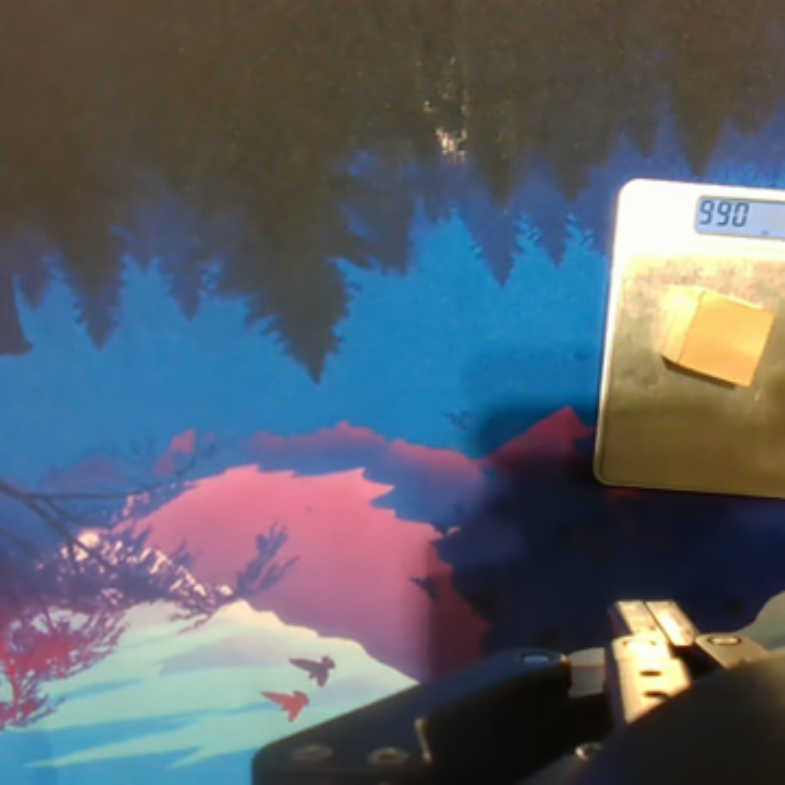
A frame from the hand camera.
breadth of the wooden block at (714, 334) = 1.2 inches
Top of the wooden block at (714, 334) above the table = 1.9 inches
